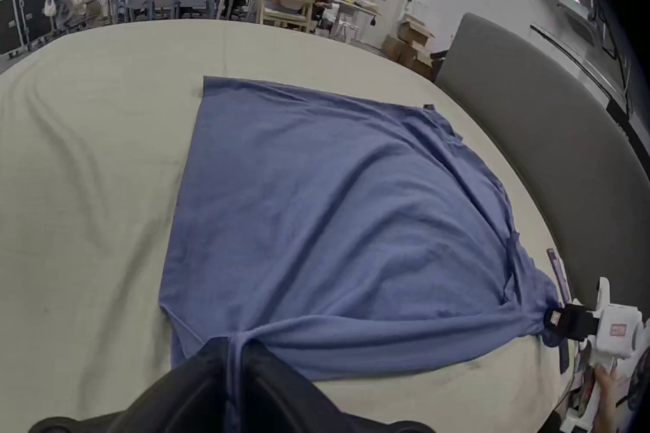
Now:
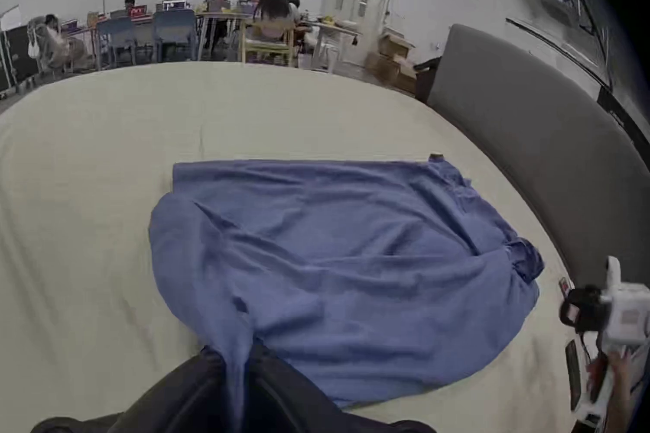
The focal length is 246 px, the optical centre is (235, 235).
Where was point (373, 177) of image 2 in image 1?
[369, 110]
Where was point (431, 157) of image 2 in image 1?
[424, 106]
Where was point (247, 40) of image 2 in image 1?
[265, 10]
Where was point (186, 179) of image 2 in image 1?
[214, 86]
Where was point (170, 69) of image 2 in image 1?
[190, 24]
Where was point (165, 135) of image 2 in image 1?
[193, 64]
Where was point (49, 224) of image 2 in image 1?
[91, 114]
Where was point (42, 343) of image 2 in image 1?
[78, 185]
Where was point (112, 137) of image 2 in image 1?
[146, 64]
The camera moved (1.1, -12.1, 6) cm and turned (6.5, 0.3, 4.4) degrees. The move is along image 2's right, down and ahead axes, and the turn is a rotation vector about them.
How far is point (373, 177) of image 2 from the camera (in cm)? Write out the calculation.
Same point in image 1: (369, 110)
Lens distortion: too large to triangulate
Estimated depth: about 35.7 cm
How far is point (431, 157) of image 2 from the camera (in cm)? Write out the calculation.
Same point in image 1: (424, 106)
Lens distortion: too large to triangulate
Estimated depth: about 37.2 cm
